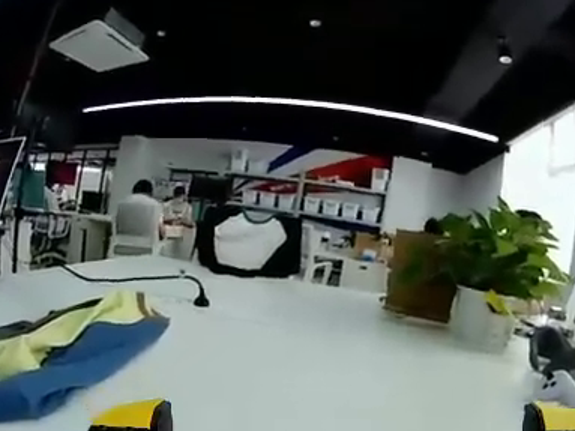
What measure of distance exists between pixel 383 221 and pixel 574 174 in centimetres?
326.4

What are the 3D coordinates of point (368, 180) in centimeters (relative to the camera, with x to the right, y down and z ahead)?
(137.5, -61.4, 532.5)

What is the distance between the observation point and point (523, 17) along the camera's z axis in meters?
1.503

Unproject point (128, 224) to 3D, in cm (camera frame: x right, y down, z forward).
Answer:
(-139.6, 3.0, 252.2)

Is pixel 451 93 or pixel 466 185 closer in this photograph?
pixel 451 93

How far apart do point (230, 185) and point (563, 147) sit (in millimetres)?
4032

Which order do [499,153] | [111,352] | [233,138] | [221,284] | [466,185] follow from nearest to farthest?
[111,352] → [221,284] → [499,153] → [466,185] → [233,138]

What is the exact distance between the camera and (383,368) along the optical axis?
17.75 inches

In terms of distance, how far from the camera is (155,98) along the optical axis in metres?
4.532

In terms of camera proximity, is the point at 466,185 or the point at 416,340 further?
the point at 466,185

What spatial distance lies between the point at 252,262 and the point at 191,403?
1020 mm

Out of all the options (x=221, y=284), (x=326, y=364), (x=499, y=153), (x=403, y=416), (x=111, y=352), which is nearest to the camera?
(x=403, y=416)

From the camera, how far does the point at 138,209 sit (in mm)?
2555

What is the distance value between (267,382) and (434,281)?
2.121 feet

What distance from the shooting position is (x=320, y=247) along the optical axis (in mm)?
3264

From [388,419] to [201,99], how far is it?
183.64 inches

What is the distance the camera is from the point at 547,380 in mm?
309

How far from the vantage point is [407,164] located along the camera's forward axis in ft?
17.305

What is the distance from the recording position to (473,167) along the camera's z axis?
15.675 ft

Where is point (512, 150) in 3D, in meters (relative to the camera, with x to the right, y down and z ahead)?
(2.946, -1.000, 3.430)

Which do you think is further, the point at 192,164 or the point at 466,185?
the point at 192,164

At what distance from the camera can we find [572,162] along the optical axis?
2.069 meters

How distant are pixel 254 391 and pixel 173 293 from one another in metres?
0.485
